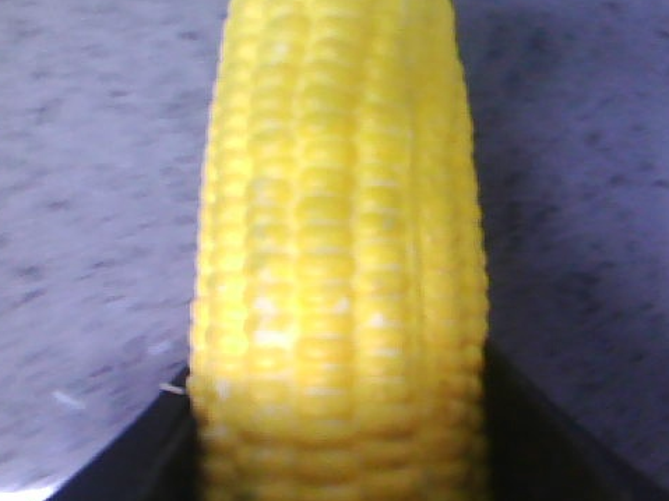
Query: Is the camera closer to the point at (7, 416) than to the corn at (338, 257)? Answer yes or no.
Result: No.
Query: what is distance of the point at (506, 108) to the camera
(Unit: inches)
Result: 6.2 inches.
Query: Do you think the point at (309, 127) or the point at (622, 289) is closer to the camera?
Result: The point at (309, 127).
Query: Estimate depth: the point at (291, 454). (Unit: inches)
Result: 3.3 inches.
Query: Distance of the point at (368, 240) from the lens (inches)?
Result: 3.5 inches.
